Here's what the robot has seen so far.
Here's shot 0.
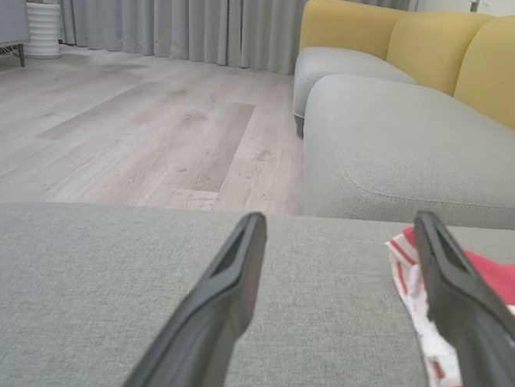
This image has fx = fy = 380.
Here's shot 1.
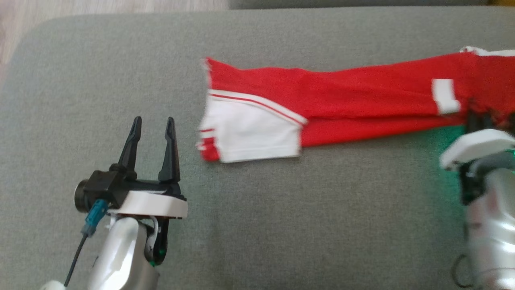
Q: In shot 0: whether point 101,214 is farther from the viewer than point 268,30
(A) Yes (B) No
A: (B) No
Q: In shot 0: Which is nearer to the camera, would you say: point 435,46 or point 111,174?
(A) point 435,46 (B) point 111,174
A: (B) point 111,174
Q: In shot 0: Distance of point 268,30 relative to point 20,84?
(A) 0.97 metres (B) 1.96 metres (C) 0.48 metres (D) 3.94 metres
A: (B) 1.96 metres
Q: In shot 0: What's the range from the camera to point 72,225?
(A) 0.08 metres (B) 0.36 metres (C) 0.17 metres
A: (B) 0.36 metres
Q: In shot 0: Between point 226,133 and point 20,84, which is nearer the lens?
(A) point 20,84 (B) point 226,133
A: (B) point 226,133
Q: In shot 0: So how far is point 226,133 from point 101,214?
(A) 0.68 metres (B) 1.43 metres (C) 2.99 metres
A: (B) 1.43 metres
